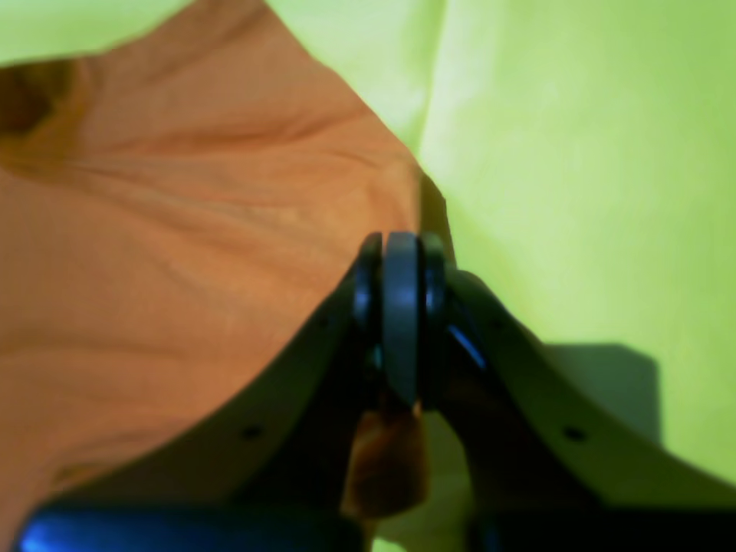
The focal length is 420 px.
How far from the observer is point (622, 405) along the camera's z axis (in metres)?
0.144

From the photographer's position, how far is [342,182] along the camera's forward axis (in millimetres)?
156

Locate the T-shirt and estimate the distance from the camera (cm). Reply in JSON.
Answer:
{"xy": [108, 269], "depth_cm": 16.0}

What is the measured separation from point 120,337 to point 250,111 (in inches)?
3.73

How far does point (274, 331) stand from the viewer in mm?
147

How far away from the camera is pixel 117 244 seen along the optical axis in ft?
0.529

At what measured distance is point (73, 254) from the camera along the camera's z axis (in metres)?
0.163

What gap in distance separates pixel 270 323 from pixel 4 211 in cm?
11.4

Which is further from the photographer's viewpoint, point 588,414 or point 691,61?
point 691,61

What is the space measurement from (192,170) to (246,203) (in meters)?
0.026

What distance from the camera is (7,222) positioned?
16.9 cm

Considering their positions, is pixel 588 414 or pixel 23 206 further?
pixel 23 206

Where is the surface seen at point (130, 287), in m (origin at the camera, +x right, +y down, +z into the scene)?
(-0.084, 0.004, 0.158)

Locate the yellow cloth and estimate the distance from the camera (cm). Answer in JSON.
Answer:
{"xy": [644, 192], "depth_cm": 15.8}

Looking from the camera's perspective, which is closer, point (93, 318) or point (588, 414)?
point (588, 414)

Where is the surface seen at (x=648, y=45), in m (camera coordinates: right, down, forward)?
(0.122, -0.100, 0.170)

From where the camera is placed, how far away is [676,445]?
5.48 inches

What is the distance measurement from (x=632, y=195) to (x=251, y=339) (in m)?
0.155

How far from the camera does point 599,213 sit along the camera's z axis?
15.9 centimetres
